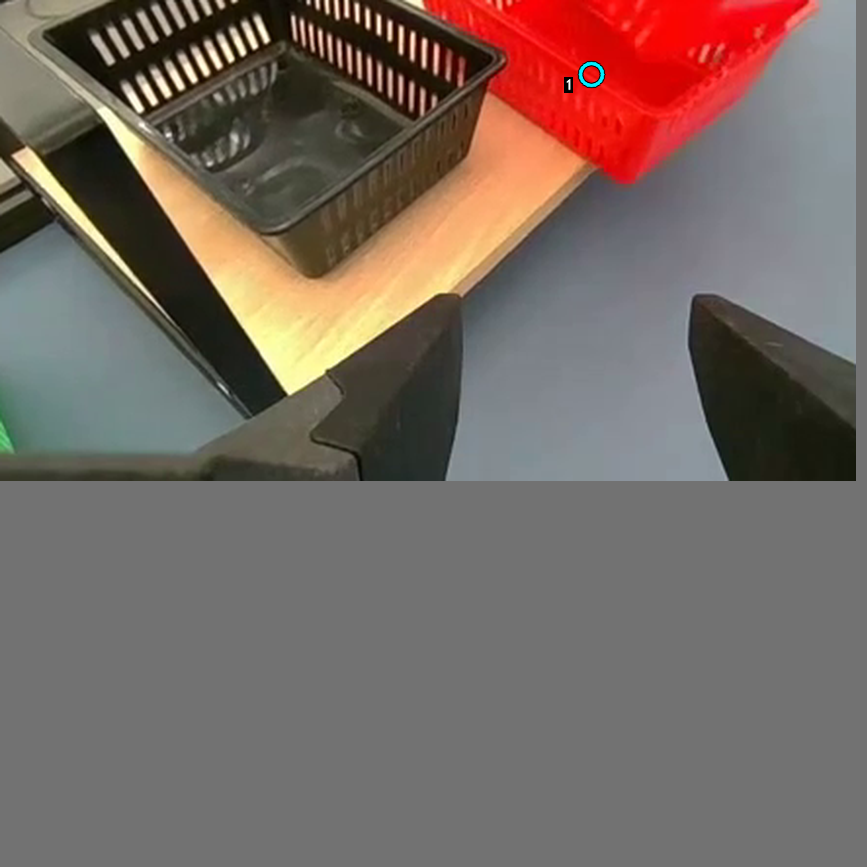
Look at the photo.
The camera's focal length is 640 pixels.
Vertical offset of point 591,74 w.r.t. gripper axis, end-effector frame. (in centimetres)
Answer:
Move 2.3 centimetres up.
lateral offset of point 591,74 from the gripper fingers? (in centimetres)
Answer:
Around 1.9 centimetres to the right.
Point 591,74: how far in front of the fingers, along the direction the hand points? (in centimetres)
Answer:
15.7 centimetres forward.
